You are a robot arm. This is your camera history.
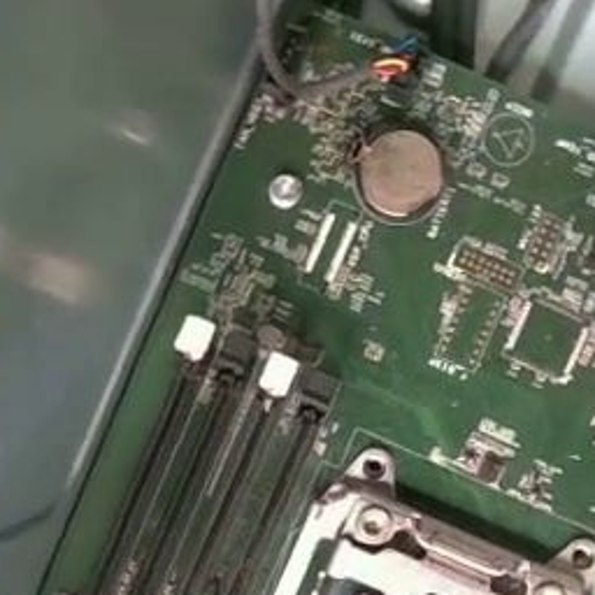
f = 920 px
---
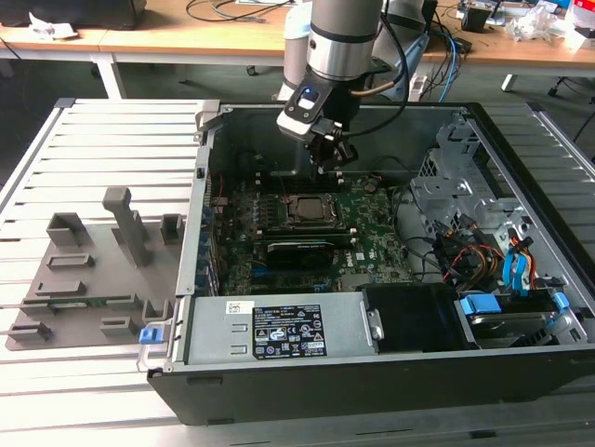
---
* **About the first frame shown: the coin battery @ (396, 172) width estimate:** 0.02 meters
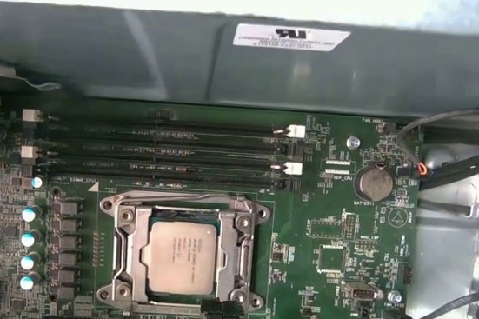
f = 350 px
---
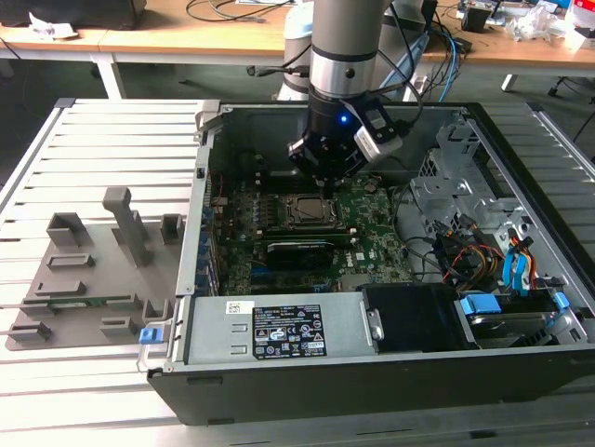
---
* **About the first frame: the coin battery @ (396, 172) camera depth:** 0.22 meters
